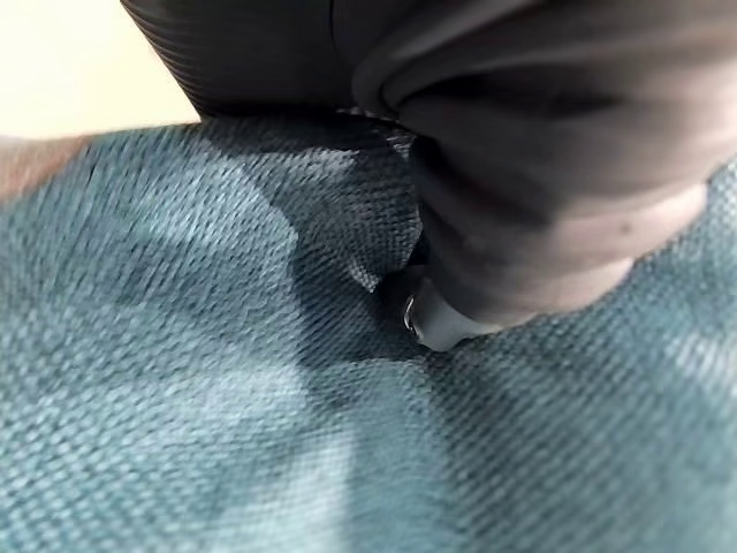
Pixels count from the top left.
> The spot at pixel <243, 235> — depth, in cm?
8.4 centimeters.
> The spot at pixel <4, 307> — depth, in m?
0.076 meters.
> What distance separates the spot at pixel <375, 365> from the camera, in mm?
92 millimeters.
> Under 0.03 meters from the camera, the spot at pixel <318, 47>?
No.
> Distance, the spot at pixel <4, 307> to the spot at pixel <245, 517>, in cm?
6.8 centimeters.
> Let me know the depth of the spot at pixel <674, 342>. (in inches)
3.1 inches.
